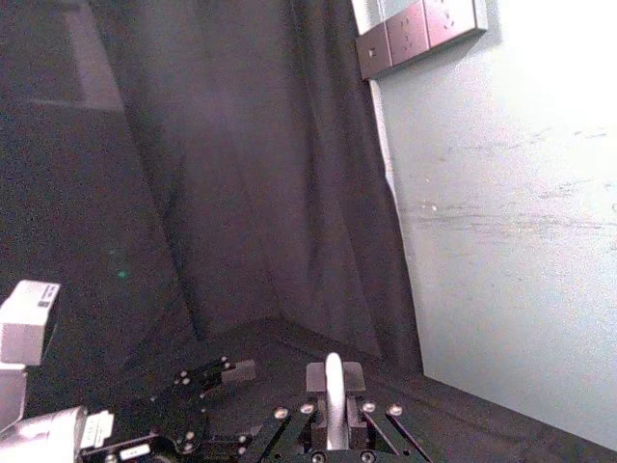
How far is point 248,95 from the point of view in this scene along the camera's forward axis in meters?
0.767

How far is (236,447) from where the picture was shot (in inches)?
11.69

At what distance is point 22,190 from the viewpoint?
0.617 meters

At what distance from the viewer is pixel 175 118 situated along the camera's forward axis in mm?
719

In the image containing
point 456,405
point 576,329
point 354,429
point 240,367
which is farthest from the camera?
point 576,329

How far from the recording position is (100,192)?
0.669 metres

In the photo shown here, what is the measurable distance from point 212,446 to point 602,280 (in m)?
0.606

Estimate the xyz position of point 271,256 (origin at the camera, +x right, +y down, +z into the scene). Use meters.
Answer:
(-0.080, 0.053, 0.839)

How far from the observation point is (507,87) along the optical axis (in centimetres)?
61.8

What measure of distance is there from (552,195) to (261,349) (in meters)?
0.554

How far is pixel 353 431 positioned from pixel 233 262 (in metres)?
0.698

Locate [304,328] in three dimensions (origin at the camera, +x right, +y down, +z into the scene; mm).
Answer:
(-7, 186, 735)

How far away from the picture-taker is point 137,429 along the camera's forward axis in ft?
0.999

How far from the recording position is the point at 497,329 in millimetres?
737

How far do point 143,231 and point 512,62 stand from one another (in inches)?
27.62

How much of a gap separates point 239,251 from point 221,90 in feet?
1.078

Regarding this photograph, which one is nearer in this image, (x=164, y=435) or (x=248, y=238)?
(x=164, y=435)

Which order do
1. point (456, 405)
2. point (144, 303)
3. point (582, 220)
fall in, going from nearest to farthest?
point (456, 405) < point (582, 220) < point (144, 303)

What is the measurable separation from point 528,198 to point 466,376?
42.1 centimetres

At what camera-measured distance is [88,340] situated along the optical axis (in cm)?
68.3

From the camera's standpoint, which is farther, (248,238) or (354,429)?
(248,238)

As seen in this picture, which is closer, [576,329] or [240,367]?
[240,367]

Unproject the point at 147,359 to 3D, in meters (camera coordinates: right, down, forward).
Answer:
(-0.312, 0.248, 0.736)
